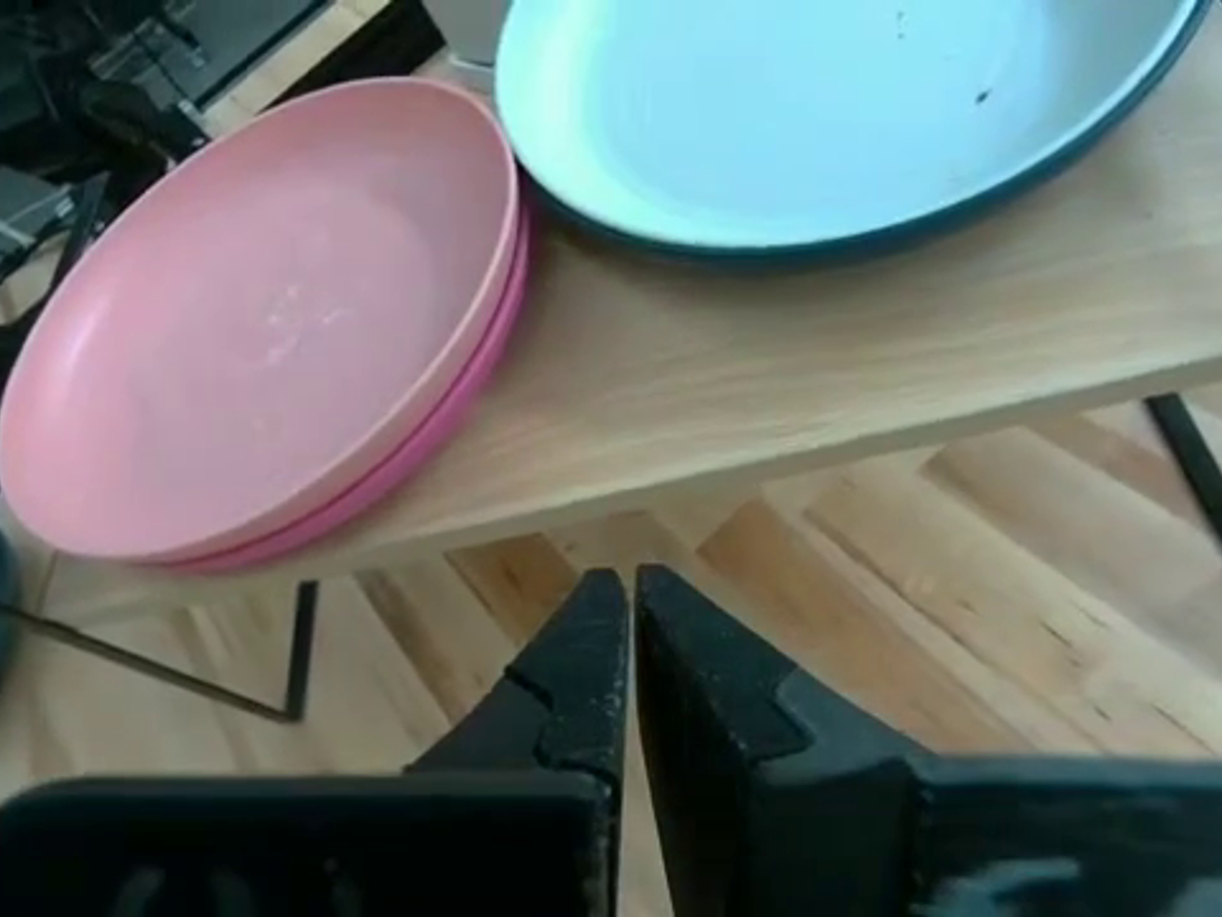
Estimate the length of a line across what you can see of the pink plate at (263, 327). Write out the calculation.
Real span ≈ 19.1 cm
Edges: (30, 531), (494, 125)
Span in the image = √((494 - 30)² + (531 - 125)²) = 617 px
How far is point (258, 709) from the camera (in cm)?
40.5
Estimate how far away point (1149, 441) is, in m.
0.324
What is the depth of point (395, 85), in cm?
28.6
